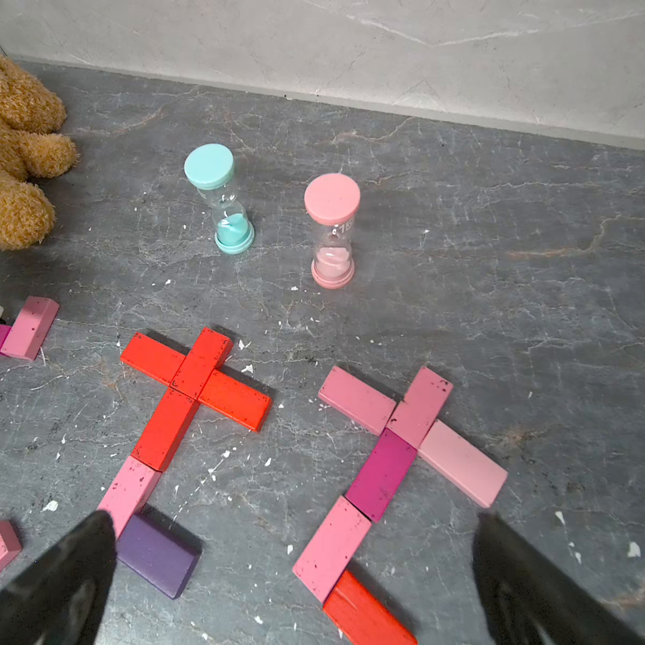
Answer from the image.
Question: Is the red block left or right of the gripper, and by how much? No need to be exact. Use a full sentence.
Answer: To be in line with the red block, the fingertips should slide 44 millimetres to the right.

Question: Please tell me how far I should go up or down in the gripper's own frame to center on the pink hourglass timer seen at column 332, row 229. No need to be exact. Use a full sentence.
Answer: The up/down move of the end effector in its own frame that lines it up with the pink hourglass timer seen at column 332, row 229 is 21 millimetres up.

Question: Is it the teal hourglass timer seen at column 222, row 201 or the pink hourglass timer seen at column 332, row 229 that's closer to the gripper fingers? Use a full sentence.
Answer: Measured against the teal hourglass timer seen at column 222, row 201 and the pink hourglass timer seen at column 332, row 229, the gripper tips sit closer to the pink hourglass timer.

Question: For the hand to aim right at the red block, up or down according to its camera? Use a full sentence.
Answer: In my own camera frame, to point at the red block I have to go down.

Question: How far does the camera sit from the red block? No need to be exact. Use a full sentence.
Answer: Along the camera's viewing axis, the red block is 245 millimetres out.

